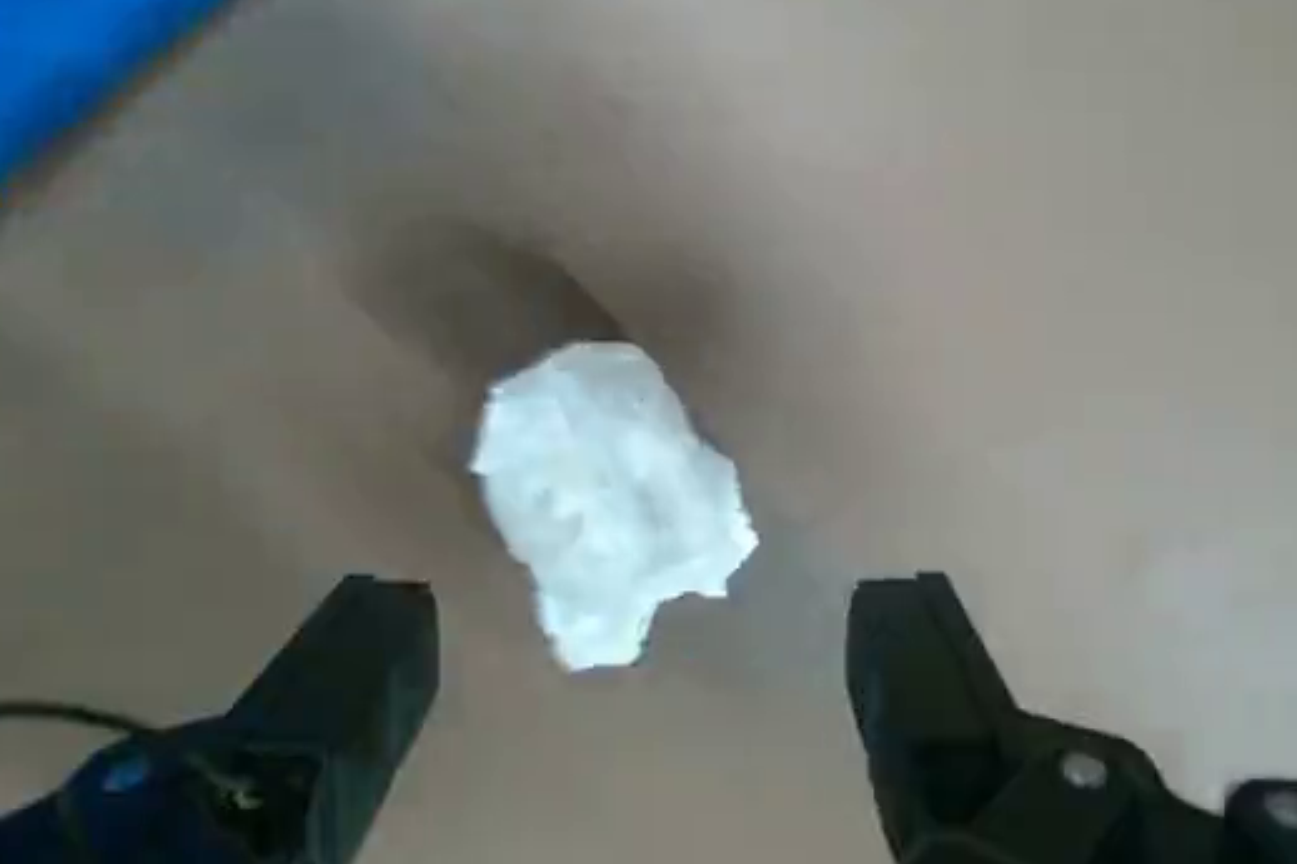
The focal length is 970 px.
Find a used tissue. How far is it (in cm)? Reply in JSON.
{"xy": [609, 499], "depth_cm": 26.0}
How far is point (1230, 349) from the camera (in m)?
0.301
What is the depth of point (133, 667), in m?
0.286
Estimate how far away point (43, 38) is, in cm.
22.1
